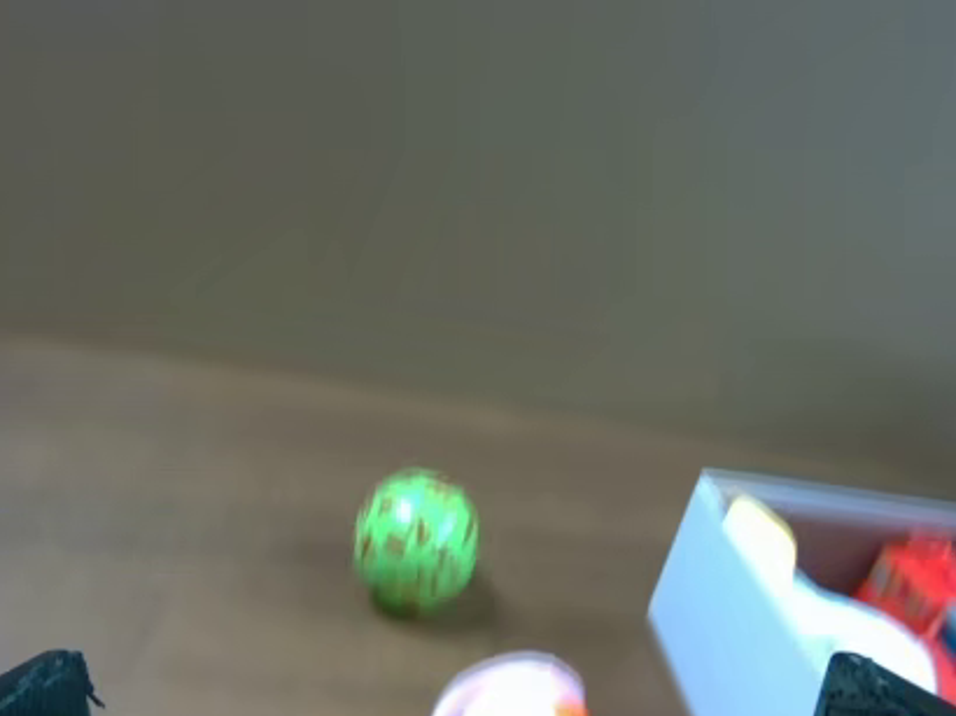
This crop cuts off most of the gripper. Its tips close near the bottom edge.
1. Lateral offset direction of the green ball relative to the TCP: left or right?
left
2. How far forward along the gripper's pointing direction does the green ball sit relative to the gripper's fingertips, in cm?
23.9cm
